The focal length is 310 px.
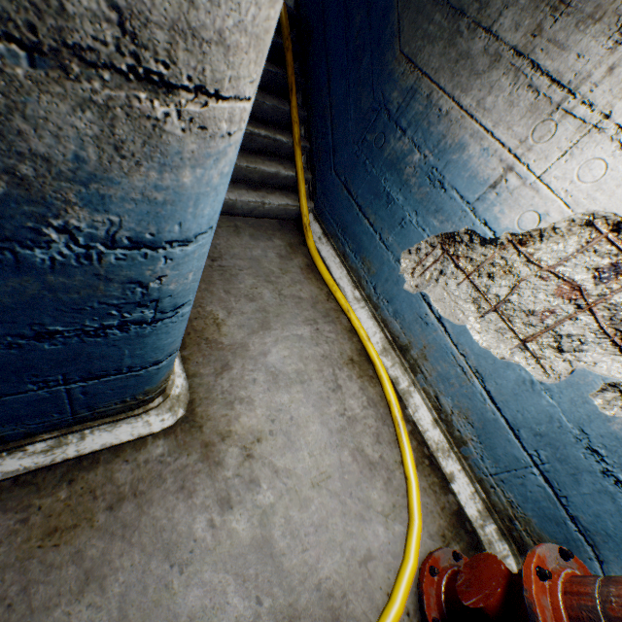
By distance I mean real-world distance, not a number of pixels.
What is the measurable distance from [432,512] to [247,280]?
210cm

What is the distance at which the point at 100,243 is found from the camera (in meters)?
0.64

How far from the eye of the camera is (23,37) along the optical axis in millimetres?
367

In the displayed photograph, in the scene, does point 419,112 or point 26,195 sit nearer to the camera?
point 26,195

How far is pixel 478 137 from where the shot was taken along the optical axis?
190 centimetres

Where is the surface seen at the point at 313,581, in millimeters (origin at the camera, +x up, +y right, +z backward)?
(-1345, 12, -1545)

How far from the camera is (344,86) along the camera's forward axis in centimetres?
273

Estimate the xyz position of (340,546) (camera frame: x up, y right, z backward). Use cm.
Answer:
(-128, 16, -169)

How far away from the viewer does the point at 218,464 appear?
165cm

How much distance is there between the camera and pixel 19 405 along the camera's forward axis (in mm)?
1027

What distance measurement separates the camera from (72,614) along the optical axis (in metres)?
1.16

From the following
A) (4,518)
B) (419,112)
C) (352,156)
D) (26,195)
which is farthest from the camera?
(352,156)

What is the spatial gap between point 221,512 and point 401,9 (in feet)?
11.1

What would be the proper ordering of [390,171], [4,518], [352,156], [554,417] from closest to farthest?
[4,518]
[554,417]
[390,171]
[352,156]

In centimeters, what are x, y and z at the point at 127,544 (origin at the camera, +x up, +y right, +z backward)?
(-100, -78, -133)

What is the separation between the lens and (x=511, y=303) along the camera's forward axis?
1851mm

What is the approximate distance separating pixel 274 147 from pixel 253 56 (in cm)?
277

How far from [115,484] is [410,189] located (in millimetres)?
2520

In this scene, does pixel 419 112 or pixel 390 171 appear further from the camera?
pixel 390 171

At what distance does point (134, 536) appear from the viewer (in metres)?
1.35

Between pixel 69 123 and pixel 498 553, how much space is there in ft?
9.39

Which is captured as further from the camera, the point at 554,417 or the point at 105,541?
the point at 554,417

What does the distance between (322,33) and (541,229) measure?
2692 mm
